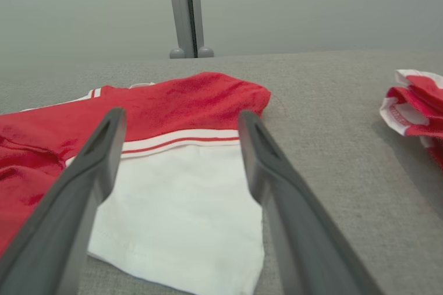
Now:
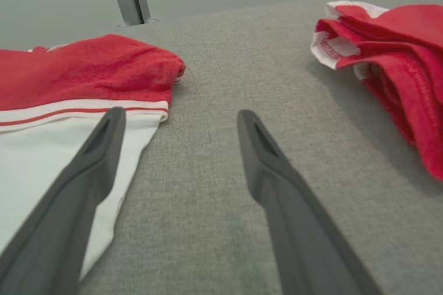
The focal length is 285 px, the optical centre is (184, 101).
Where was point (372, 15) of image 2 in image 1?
[440, 86]
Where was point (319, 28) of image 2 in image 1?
[389, 94]
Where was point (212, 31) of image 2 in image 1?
[277, 76]
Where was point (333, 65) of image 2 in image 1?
[401, 131]
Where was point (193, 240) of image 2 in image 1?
[273, 276]
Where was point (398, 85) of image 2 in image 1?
out of view
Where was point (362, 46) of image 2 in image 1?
[431, 119]
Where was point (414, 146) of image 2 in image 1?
out of view
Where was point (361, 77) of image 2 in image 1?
[426, 144]
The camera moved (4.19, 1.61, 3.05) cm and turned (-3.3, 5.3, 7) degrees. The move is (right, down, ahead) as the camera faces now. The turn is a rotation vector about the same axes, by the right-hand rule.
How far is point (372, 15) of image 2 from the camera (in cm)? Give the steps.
In image 1: (440, 86)
Lens distortion: too large to triangulate
Depth ≈ 21.7 cm
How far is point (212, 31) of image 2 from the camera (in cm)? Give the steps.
In image 1: (277, 76)
Lens distortion: small
Corrected for the turn = (277, 76) rotated by (3.3, -5.3, -7) degrees = (245, 51)
Disparity in x = 245 - 212 = 33 px
Pixels from centre = 245 - 184 = 61 px
Depth = (focal length · move right - pixels from centre · move ahead) / disparity = (285 · 4.19 - 61 · 3.05) / 33 = (1194.15 - 186.05) / 33 = 1008.1 / 33 = 30.5 cm
